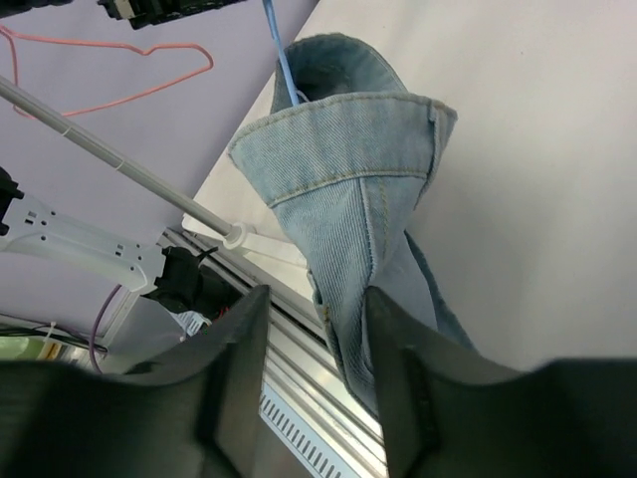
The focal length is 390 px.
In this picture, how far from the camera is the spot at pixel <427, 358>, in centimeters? 8.0 cm
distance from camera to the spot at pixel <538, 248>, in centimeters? 42.3 cm
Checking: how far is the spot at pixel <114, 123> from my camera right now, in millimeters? 761 mm
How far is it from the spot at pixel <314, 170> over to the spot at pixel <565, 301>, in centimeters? 34.4 cm
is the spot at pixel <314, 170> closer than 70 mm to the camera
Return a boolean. False
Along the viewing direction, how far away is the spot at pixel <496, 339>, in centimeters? 41.1 cm
